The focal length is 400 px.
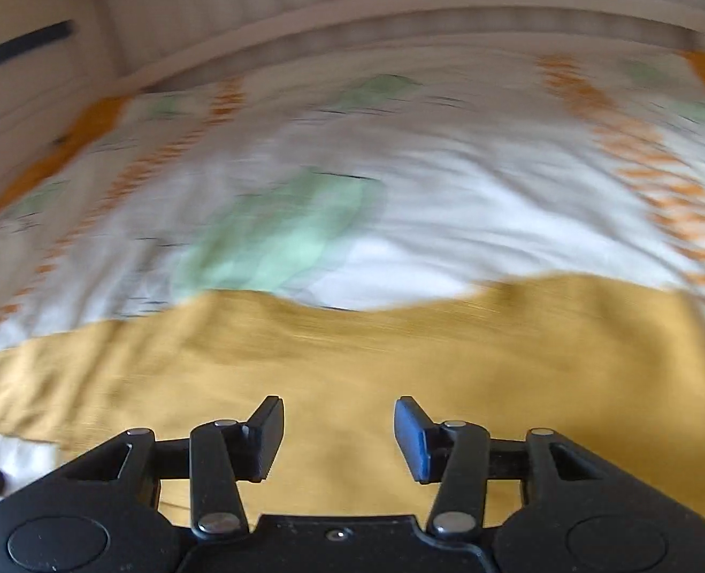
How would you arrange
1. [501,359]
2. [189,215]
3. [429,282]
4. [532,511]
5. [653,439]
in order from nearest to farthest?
1. [532,511]
2. [653,439]
3. [501,359]
4. [429,282]
5. [189,215]

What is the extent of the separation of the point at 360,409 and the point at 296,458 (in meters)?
0.04

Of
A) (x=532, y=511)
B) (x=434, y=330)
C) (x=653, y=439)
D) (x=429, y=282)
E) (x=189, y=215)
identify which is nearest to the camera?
(x=532, y=511)

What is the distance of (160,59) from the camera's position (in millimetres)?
1013

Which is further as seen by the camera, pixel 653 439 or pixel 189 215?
pixel 189 215

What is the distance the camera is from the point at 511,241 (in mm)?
284

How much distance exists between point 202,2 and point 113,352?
112.6 centimetres

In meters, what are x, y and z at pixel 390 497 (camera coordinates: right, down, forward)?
(0.017, 0.090, 0.153)

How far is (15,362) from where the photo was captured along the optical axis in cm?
30.2

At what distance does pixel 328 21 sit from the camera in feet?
2.88

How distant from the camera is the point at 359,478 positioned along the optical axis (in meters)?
0.16

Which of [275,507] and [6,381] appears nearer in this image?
[275,507]

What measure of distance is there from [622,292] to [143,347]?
34.8 centimetres

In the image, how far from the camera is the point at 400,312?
24.7 centimetres

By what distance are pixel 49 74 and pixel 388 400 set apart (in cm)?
134.7

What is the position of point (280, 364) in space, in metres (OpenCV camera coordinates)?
(-0.043, 0.046, 0.232)

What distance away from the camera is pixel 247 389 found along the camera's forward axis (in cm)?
22.1

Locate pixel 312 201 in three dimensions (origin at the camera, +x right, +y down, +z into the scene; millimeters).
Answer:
(-44, -93, 429)

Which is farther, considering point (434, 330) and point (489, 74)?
point (489, 74)

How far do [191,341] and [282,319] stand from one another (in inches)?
2.82

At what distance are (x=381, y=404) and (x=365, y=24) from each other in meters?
1.03

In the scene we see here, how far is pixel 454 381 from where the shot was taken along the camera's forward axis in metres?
0.19

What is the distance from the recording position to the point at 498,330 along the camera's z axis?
213 mm
